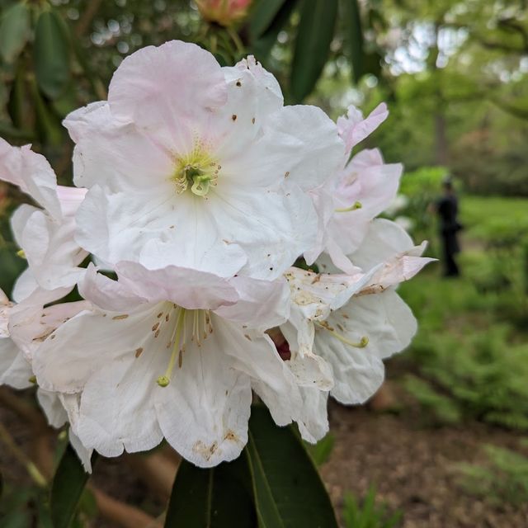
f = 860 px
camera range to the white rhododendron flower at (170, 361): 28.1 cm
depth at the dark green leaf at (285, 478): 33.7 cm
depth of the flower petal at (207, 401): 27.6 cm
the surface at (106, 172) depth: 26.3 cm
